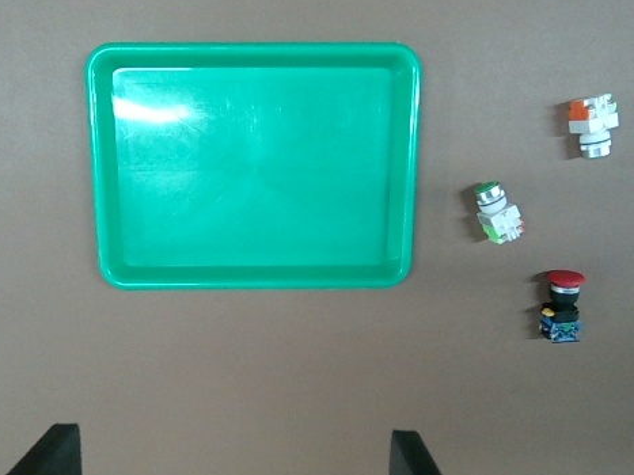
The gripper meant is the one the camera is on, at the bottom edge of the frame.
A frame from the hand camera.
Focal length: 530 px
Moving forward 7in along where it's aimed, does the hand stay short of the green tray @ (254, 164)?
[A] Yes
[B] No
[A] Yes
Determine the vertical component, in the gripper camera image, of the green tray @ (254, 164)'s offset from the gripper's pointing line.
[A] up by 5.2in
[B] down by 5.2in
[A] up by 5.2in
